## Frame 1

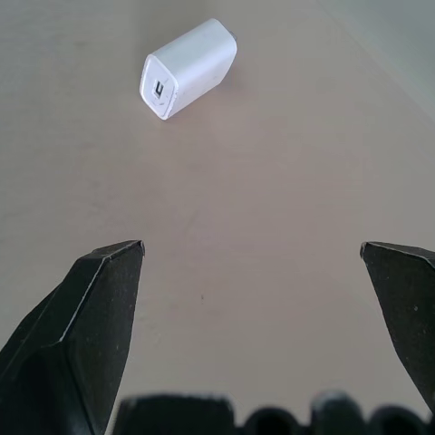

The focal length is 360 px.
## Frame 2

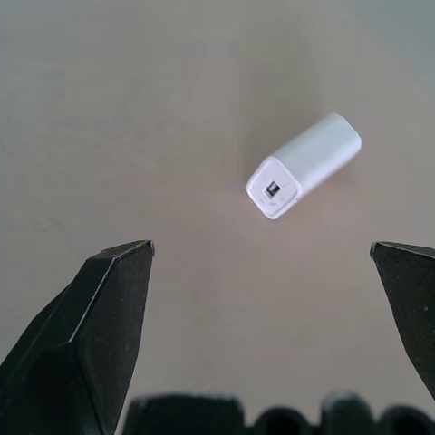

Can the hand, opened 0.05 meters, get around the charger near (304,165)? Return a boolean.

True

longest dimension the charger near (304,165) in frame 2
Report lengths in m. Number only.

0.058

